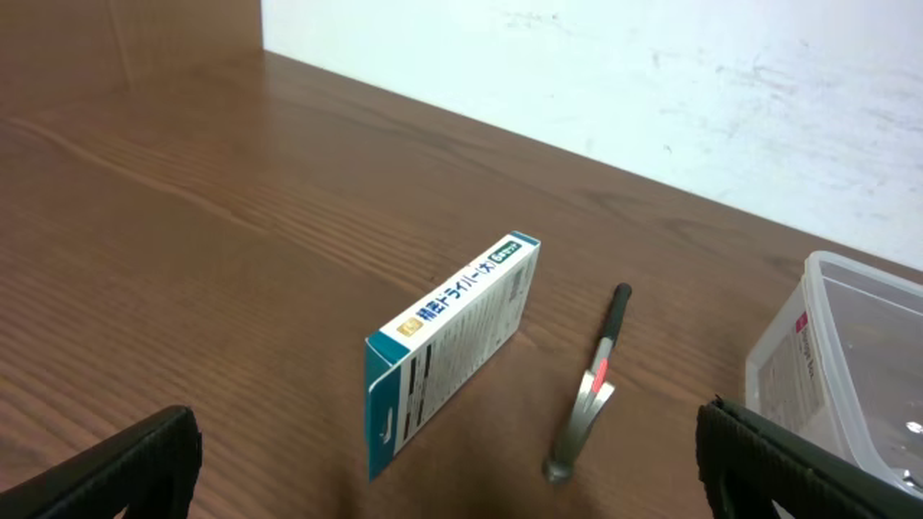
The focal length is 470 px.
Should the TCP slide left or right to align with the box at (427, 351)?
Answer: left
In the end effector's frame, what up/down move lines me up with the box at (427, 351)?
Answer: 0.063 metres down
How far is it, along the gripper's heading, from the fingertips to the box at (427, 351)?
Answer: roughly 0.109 metres
